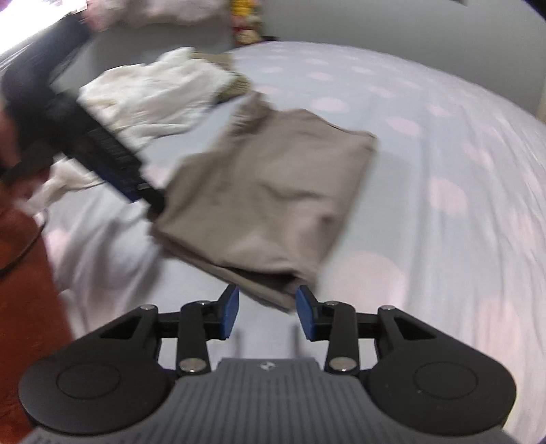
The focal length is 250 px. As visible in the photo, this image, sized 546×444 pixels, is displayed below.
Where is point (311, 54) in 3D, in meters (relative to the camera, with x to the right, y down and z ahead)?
(0.164, -0.643, 0.767)

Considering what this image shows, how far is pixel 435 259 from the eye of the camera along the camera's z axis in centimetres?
21.7

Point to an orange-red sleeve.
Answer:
(24,290)

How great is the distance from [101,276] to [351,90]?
1.916 feet

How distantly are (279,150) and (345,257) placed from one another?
15.4 cm

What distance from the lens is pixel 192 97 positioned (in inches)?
15.40

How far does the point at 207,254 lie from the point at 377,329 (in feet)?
0.541

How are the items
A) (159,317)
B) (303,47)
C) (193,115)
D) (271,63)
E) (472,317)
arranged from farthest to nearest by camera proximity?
1. (303,47)
2. (271,63)
3. (193,115)
4. (472,317)
5. (159,317)

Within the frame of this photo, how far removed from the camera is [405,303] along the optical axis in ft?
0.638

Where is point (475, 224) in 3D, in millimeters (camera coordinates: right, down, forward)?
(255, -8, 239)

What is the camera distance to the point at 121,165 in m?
0.171

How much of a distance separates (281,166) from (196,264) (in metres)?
0.141

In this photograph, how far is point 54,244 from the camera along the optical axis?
0.262m

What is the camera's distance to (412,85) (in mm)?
562

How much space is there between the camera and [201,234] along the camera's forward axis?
232 millimetres

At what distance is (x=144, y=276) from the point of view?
0.229 m

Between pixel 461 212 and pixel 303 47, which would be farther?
pixel 303 47

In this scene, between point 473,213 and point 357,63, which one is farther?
point 357,63
